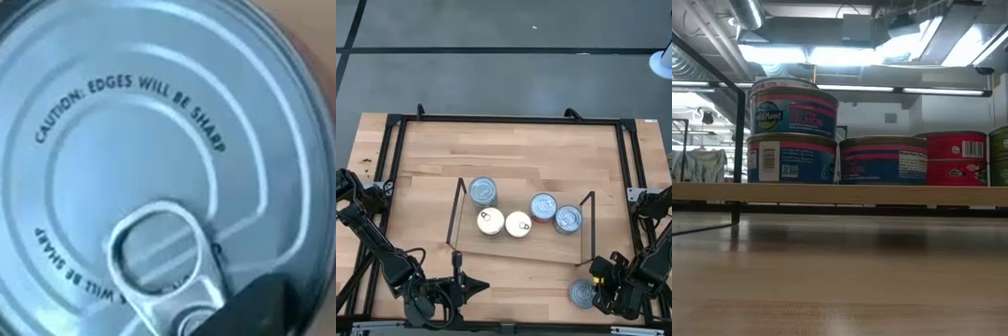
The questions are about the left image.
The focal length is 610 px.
**Question:** Camera distance of the point at (132, 46)? Tell me briefly.
**Answer:** Its depth is about 10.8 cm.

**Question:** the depth at the loose tin at (109, 141)? Tell me briefly.
**Answer:** Depth: 11.0 cm.

**Question:** From this vantage point, how far off is the point at (269, 241)? Tell me briefly.
**Answer:** 10.0 cm or so.

**Question:** 7 cm — is the point at (124, 169) closer than that to the camera?
**Answer:** Nope.

**Question:** what's the real distance the loose tin at (109, 141) to the point at (53, 59)
Tell me briefly.
**Answer:** Close to 1.8 cm.

